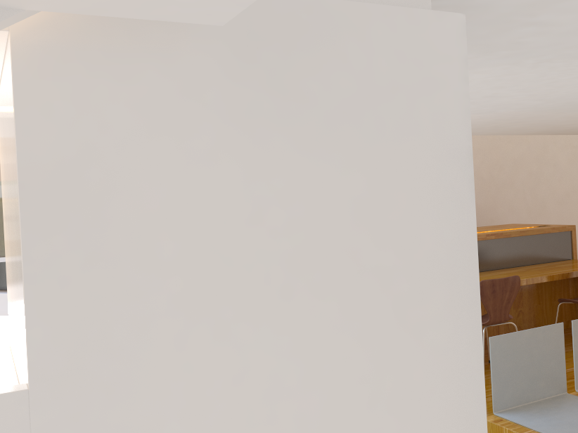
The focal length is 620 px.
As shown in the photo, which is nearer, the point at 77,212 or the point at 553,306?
the point at 77,212

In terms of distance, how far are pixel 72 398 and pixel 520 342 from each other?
260cm

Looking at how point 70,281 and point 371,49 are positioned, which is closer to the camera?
point 70,281

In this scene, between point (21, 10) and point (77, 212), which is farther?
point (77, 212)

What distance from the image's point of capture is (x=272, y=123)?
1.92 ft

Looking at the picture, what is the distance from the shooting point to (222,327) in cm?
57

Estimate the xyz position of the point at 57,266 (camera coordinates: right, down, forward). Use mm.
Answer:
(-185, 40, 503)

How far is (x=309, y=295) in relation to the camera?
60 cm

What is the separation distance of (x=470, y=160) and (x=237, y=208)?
0.28 metres

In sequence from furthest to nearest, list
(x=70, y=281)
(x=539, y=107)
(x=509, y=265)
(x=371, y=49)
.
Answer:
(x=509, y=265) > (x=539, y=107) > (x=371, y=49) > (x=70, y=281)

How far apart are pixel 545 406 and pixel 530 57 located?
83.5 inches

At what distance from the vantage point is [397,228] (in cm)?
65

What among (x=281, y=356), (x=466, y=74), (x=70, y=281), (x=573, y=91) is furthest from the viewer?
(x=573, y=91)

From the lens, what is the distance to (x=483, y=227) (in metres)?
6.08

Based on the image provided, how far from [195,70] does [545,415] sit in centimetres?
259

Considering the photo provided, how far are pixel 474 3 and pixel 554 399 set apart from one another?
2543 mm

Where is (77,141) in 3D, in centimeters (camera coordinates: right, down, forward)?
(-17, -6, 51)

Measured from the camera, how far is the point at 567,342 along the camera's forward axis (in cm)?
512

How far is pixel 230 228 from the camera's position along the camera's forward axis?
0.57 m

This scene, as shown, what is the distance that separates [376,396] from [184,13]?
0.41m

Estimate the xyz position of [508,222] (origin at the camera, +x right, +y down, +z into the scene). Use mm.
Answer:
(2931, 79, 8310)

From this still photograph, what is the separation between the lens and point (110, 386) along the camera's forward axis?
523mm

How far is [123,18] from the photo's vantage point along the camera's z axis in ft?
1.72
